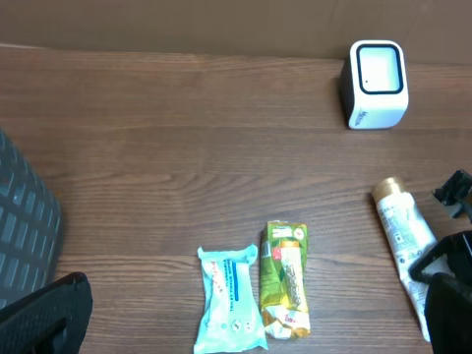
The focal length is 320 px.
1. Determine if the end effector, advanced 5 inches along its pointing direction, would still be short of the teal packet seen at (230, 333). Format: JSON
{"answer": true}
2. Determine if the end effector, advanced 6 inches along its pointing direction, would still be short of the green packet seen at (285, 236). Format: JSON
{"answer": true}
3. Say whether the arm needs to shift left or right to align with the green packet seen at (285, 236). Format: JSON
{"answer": "right"}
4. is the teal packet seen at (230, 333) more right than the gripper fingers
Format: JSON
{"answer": false}
